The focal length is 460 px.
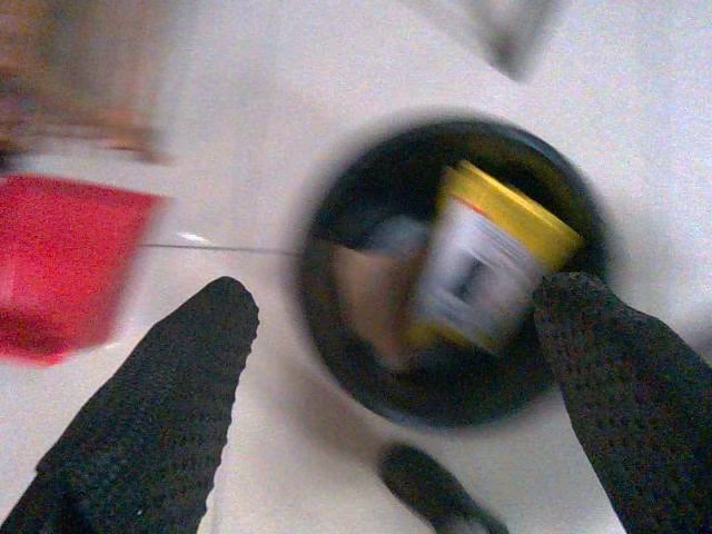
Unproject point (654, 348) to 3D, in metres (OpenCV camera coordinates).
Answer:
(0.046, 0.013, 0.068)

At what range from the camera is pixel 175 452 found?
64mm

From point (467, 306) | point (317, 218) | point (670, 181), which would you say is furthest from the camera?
point (670, 181)

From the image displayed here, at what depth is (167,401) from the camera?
63 mm

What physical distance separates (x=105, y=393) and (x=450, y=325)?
0.462 metres

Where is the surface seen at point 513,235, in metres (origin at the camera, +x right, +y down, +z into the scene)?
(0.142, -0.028, 0.412)

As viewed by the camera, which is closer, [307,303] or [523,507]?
[307,303]

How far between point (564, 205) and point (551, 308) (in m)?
0.302

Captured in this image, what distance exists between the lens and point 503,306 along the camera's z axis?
0.462 metres

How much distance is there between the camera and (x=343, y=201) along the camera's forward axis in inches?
15.56

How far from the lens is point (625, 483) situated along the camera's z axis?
68mm

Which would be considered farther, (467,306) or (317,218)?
(467,306)

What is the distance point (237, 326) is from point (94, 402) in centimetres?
3.0

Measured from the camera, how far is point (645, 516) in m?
0.065

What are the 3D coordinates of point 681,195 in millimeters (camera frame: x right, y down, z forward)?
(417, -91, 573)

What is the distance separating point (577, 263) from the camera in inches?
14.62

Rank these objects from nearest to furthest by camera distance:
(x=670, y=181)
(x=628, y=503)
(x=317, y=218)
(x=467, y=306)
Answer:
1. (x=628, y=503)
2. (x=317, y=218)
3. (x=467, y=306)
4. (x=670, y=181)

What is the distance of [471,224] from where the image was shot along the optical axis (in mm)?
433

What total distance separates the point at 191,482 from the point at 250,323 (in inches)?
1.41

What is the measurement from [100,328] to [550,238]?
53.9cm

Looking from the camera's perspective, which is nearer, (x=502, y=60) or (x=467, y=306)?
(x=467, y=306)

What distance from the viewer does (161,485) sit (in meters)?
0.062

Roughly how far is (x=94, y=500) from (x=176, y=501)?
15mm
